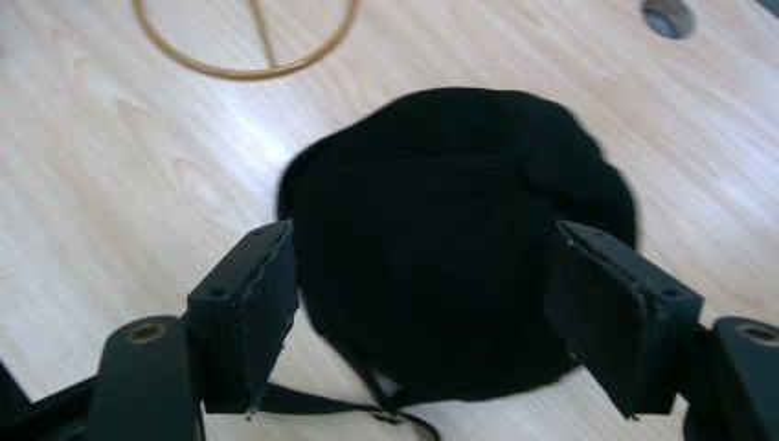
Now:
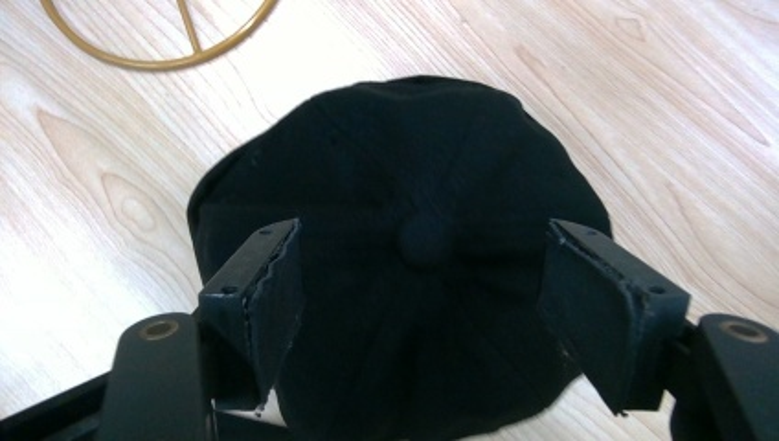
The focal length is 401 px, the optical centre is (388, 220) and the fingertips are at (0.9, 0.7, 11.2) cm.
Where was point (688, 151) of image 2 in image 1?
[665, 178]
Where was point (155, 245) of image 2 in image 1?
[222, 226]
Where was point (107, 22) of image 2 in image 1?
[193, 37]
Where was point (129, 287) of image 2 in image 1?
[191, 264]
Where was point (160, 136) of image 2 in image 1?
[235, 133]
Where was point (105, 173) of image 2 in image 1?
[179, 160]
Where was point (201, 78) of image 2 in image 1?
[274, 89]
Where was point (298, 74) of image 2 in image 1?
[359, 93]
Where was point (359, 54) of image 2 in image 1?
[410, 84]
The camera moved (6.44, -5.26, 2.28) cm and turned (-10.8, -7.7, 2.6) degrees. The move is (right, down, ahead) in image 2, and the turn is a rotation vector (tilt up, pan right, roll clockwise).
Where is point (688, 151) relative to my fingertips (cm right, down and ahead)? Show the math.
Match in image 1: (665, 178)
Lens distortion: small
Without the rotation = (665, 178) rotated by (10.8, 7.7, -2.6) degrees = (765, 73)
Parallax in y = 73 − 151 = -78 px
Pixels from centre = 73 − 220 = -147 px
Depth = (focal length × move down − pixels from centre × move ahead) ÷ parallax = (401 × (-5.26) − (-147) × 2.28) ÷ (-78) = (-2109.26 − (-335.16)) ÷ (-78) = -1774.1 ÷ (-78) = 22.7 cm
Right of the camera = (x − centre x) × depth ÷ focal length = (688 − 388) × 22.7 ÷ 401 = 17.0 cm
Down from the camera = (y − centre y) × depth ÷ focal length = (151 − 220) × 22.7 ÷ 401 = -3.9 cm
Offset = (right, down, depth) − fingertips = (17.0, -3.9, 22.7) − (0.9, 0.7, 11.2) = (16.1, -4.6, 11.5) cm
Between the fingers? no
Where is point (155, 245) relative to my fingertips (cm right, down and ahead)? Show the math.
Match in image 1: (222, 226)
Lens distortion: small
Without the rotation = (222, 226) rotated by (10.8, 7.7, -2.6) degrees = (279, 157)
Parallax in x = 279 − 155 = 124 px
Pixels from centre = 279 − 388 = -109 px
Depth = (focal length × move right − pixels from centre × move ahead) ÷ parallax = (401 × 6.44 − (-109) × 2.28) ÷ 124 = (2582.44 − (-248.52)) ÷ 124 = 2830.96 ÷ 124 = 22.8 cm
Right of the camera ≈ -13.4 cm
Down from the camera ≈ 1.4 cm
Offset = (right, down, depth) − fingertips = (-13.4, 1.4, 22.8) − (0.9, 0.7, 11.2) = (-14.3, 0.7, 11.6) cm
Between the fingers? no
